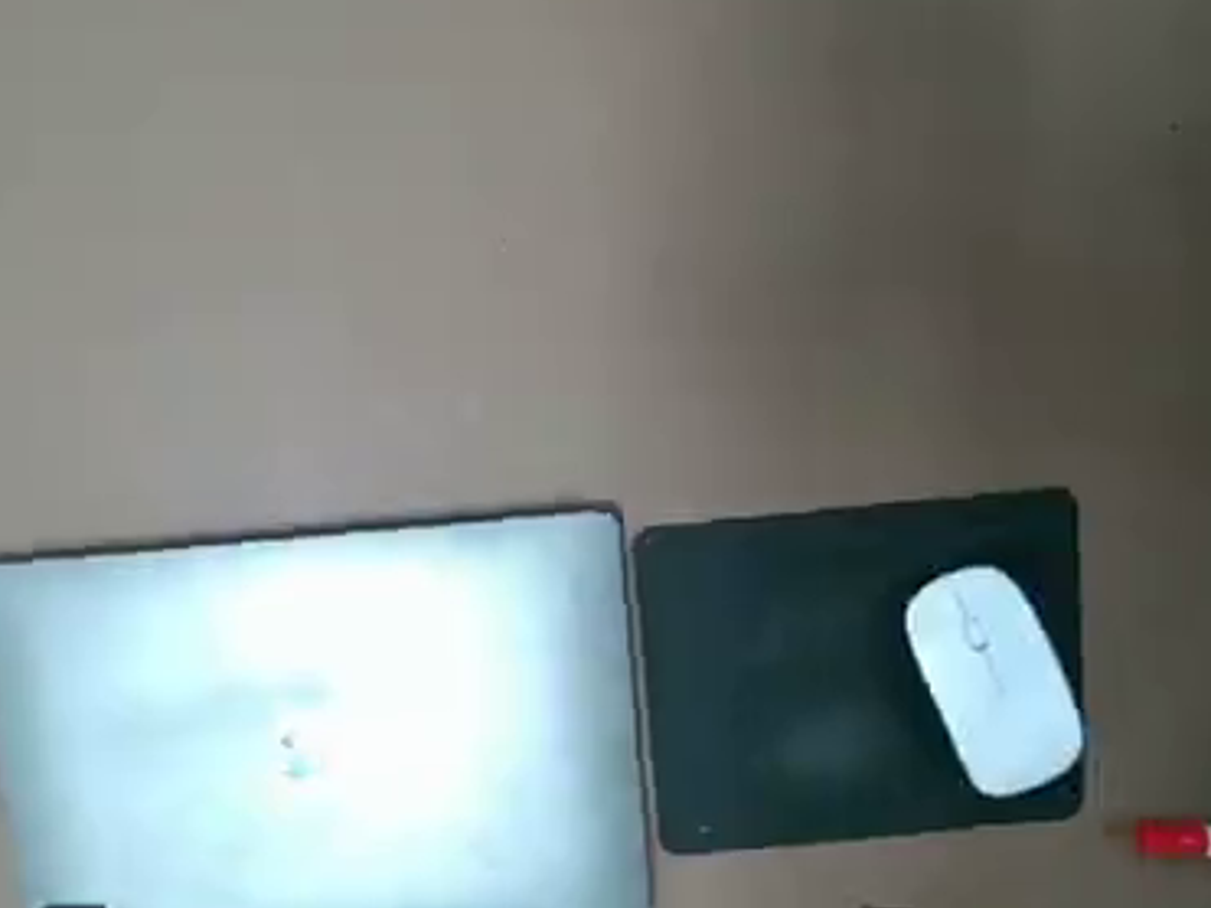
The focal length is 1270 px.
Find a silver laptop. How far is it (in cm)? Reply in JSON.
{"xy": [341, 746], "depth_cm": 59.9}
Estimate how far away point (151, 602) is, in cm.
58.8
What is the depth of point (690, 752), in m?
0.608
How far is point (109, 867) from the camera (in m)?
0.610
